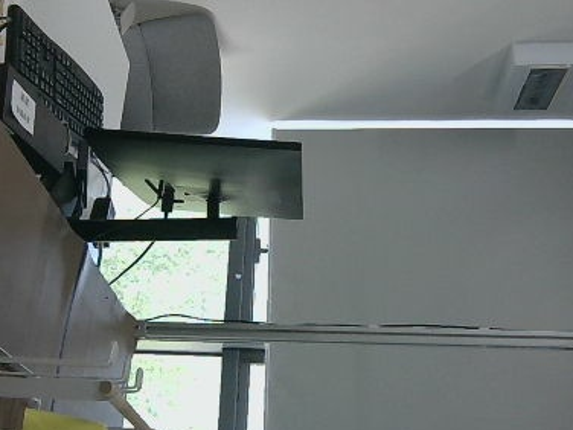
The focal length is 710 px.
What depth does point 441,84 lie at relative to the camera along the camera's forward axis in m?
2.828

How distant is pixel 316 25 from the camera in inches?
98.50

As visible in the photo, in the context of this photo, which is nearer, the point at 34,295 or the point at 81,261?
the point at 34,295

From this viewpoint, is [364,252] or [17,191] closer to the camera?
[17,191]

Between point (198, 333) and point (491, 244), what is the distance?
1.748 m

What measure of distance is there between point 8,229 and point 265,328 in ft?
2.242

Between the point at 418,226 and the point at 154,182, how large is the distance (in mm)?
1837

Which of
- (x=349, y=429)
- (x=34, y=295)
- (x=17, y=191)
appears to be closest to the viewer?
(x=17, y=191)

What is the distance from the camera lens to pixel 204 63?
8.144ft

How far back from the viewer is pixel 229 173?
1.123 meters

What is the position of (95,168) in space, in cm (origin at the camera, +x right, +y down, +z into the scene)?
(-40.3, -9.9, 147.1)

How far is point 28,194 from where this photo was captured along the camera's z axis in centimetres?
88.8

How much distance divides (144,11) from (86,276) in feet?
4.937

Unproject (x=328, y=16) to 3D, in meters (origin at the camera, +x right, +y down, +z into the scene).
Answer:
(0.139, -0.673, 2.461)

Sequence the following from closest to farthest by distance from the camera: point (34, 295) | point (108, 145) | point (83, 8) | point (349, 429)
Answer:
point (34, 295) < point (108, 145) < point (83, 8) < point (349, 429)

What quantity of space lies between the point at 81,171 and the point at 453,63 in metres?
1.826

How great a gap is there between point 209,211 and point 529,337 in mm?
661

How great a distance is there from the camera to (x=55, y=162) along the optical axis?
1079 mm

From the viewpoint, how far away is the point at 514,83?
267.3 centimetres

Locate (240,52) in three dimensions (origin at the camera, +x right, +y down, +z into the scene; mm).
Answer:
(-174, -599, 2645)

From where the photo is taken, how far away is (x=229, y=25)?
2497mm

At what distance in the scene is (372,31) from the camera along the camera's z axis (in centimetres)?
253.1

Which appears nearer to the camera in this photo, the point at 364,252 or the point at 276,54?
the point at 276,54
